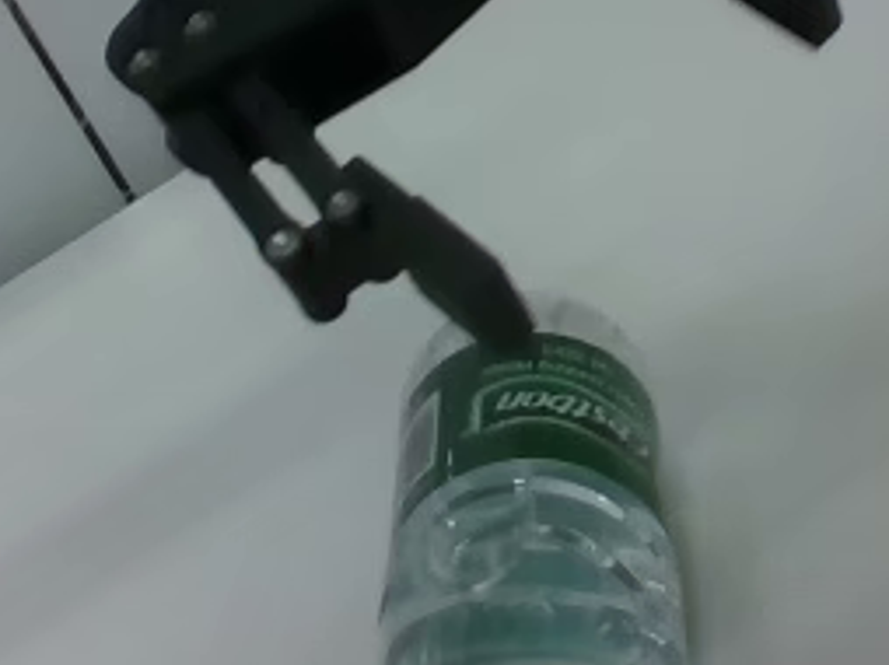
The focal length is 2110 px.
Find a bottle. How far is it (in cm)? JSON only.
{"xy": [533, 610], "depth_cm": 38.6}
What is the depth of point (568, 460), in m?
0.42
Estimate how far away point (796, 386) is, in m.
0.51
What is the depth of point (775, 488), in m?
0.48
